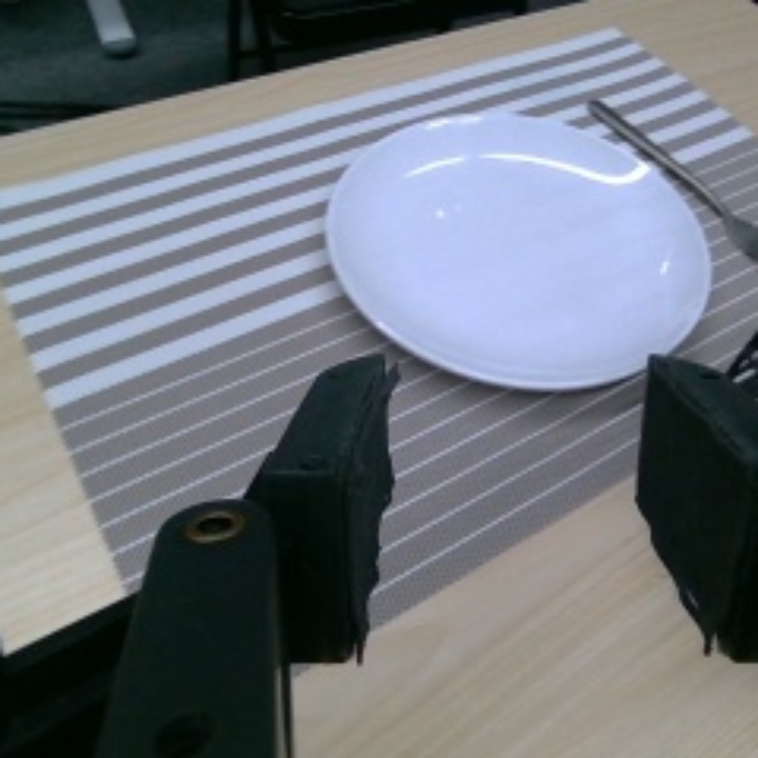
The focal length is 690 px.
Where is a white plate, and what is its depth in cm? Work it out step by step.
Position in the image: (519, 247)
Edge pixels: (330, 251), (705, 251)
Span in pixels = 705 - 330 = 375 px
Physical span ≈ 19.7 cm
Distance = focal length · physical span / span in pixels = 690 · 19.7 / 375 = 36.2 cm
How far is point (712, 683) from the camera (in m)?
0.254
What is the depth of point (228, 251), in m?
0.355
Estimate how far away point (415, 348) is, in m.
0.307
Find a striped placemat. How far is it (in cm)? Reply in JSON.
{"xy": [178, 307], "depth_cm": 33.0}
